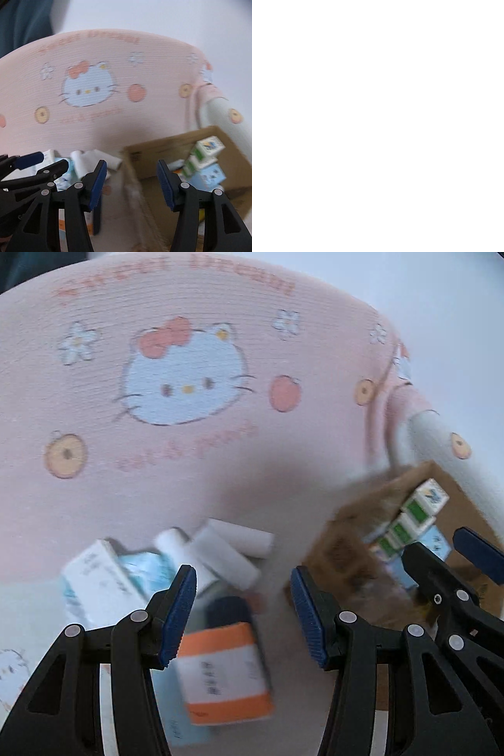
- How far back from the lens is the surface at (200,49) in cm?
- 36.8 cm.
- The white rolls at (91,160) closer than 70 cm to the lens?
- Yes.
- From the camera, how far is the surface at (186,109) in cm?
- 45.7 cm.
